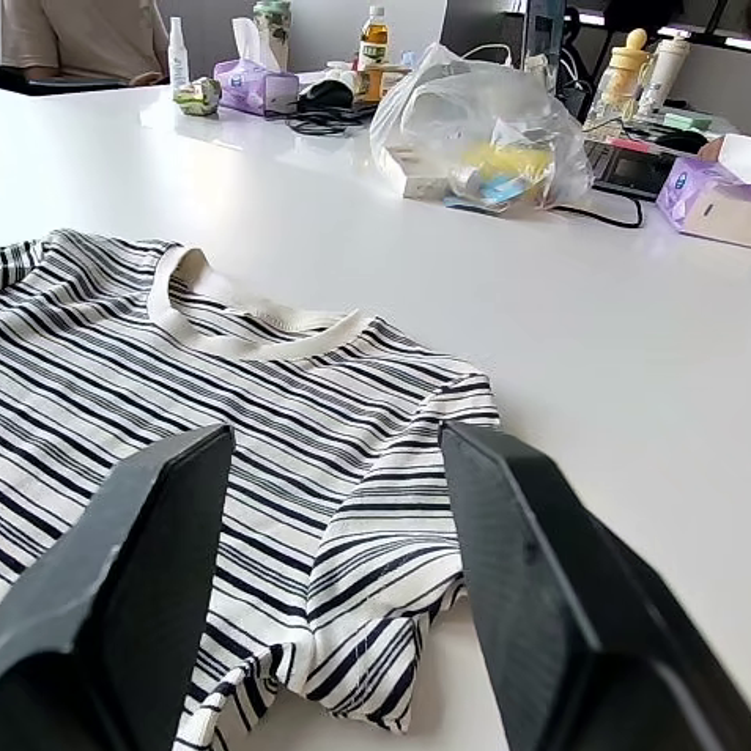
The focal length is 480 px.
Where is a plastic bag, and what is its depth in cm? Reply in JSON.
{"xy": [480, 136], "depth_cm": 58.3}
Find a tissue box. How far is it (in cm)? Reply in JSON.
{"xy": [732, 203], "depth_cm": 55.9}
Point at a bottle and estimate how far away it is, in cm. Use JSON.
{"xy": [377, 29], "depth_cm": 102.4}
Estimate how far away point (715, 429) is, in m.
0.29
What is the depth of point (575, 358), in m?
0.34
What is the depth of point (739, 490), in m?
0.25
